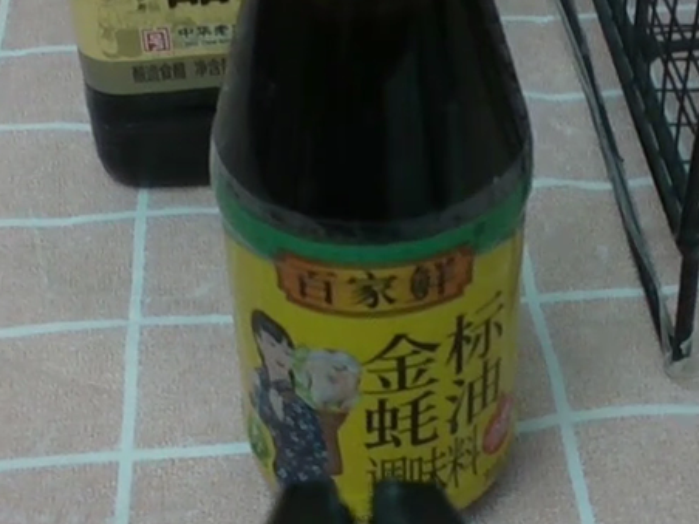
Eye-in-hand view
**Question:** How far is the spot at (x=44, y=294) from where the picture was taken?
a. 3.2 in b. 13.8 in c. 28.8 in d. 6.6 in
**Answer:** b

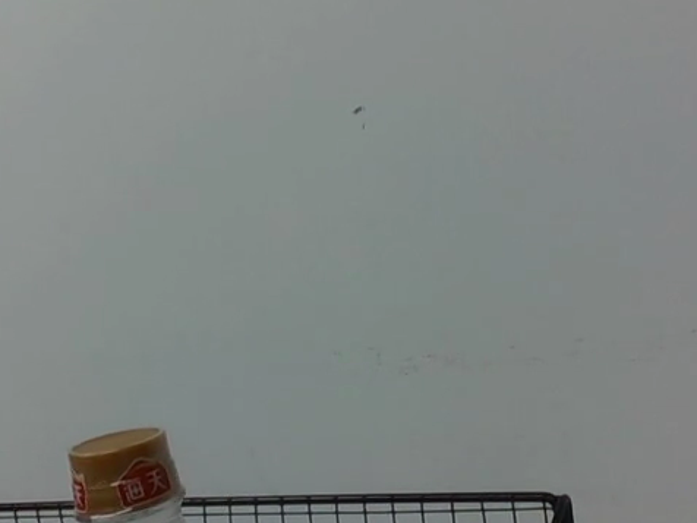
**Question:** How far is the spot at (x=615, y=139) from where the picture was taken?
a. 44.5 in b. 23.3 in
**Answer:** b

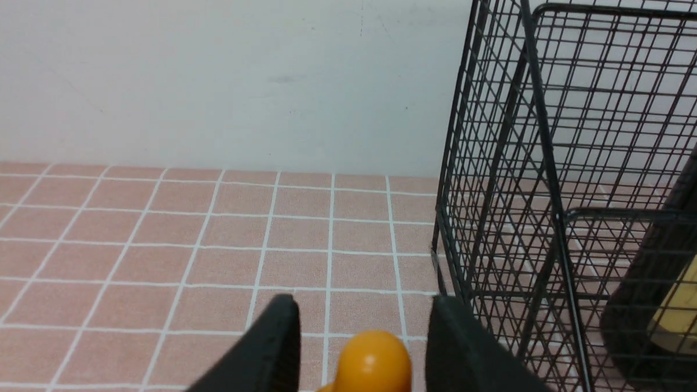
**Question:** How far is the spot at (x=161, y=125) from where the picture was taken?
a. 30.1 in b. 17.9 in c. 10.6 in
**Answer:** b

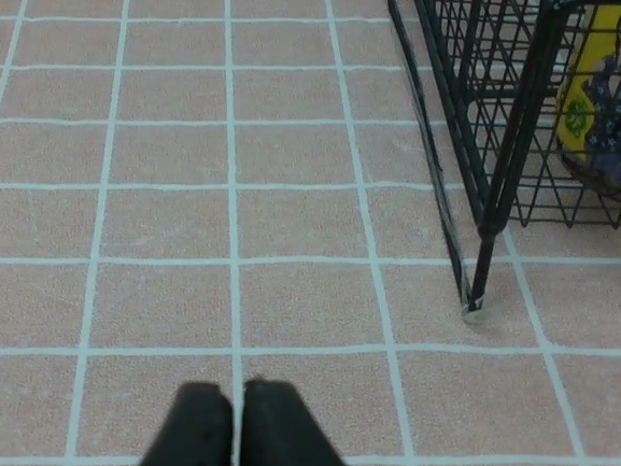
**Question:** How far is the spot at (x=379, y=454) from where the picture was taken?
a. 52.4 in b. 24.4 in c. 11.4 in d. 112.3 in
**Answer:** c

